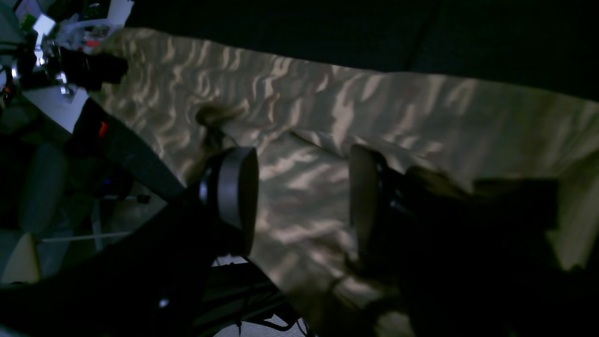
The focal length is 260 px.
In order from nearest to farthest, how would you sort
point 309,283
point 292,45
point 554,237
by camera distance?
point 554,237, point 309,283, point 292,45

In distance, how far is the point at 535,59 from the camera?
0.684 feet

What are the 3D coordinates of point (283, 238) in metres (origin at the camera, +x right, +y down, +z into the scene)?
(-0.017, 0.067, 0.248)

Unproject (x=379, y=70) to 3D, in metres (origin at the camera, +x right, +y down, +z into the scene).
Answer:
(0.080, -0.100, 0.261)

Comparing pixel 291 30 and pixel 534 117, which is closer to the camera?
pixel 534 117

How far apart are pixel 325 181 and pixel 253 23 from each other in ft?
0.953

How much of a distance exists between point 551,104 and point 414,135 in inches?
4.02

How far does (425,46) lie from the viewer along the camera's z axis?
248mm

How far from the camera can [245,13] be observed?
397mm

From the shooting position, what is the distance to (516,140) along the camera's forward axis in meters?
0.198

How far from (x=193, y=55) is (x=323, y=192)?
13.43 inches

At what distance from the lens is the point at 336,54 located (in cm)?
29.2

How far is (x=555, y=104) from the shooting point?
19.4 cm

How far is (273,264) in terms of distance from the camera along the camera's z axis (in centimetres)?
24.7

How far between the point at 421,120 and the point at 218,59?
0.314 m

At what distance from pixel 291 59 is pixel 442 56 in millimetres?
171

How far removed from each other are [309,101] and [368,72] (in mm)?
70

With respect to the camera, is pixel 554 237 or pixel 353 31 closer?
pixel 554 237

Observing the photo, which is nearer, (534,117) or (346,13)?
(534,117)

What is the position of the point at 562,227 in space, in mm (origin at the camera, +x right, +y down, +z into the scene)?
(168, 38, 162)

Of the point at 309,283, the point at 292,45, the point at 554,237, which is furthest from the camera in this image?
the point at 292,45

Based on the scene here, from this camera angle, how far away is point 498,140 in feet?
0.661

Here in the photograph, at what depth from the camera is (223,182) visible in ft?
0.247
